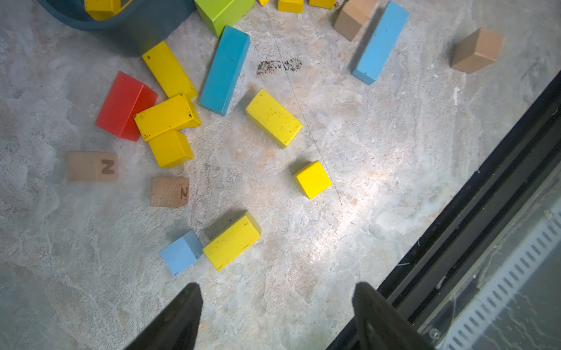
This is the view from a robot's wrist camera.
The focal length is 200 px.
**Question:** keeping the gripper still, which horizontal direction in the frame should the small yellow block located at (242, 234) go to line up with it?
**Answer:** right

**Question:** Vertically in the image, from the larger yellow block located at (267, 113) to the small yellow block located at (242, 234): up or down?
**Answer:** down

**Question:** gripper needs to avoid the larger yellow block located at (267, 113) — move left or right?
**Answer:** right

